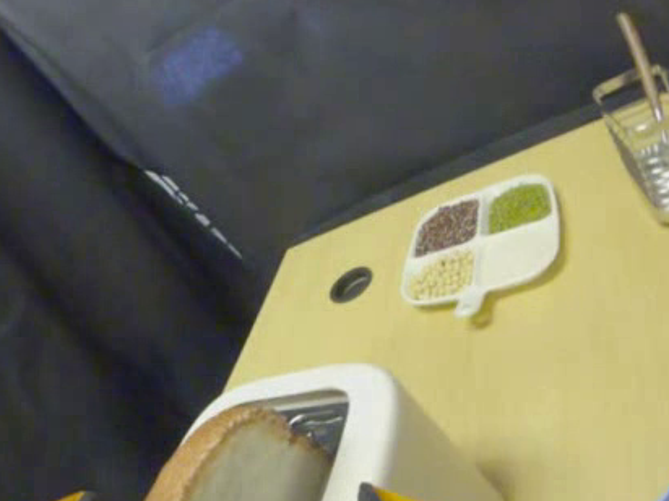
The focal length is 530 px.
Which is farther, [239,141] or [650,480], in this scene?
[239,141]

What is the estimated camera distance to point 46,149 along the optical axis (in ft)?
2.275

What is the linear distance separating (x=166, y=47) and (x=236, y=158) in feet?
0.734

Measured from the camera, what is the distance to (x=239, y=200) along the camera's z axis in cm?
85.5

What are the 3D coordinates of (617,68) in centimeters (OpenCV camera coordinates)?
(38.7, -27.9, 59.9)

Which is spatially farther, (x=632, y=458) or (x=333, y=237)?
(x=333, y=237)

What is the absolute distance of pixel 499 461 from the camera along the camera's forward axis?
31.7cm

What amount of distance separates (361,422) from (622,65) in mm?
666

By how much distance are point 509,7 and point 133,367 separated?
0.760m

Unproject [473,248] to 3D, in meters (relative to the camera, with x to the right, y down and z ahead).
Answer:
(0.132, -0.003, 0.492)

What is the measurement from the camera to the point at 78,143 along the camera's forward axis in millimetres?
747

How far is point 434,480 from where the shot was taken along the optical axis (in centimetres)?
18.9

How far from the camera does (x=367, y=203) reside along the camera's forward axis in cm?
79.2

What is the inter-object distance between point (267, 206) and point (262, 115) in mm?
178

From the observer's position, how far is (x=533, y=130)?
66.2 cm

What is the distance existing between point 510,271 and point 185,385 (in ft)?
1.756

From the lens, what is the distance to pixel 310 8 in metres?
0.638

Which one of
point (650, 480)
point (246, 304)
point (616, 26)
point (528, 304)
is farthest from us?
point (246, 304)

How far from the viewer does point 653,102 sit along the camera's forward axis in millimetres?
374

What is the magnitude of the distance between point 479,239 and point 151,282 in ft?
1.659

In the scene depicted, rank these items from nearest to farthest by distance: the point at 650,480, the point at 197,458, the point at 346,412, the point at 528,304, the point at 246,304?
the point at 197,458 → the point at 346,412 → the point at 650,480 → the point at 528,304 → the point at 246,304

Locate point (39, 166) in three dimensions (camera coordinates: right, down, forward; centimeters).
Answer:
(-41.8, -15.0, 67.8)

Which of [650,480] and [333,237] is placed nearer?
[650,480]
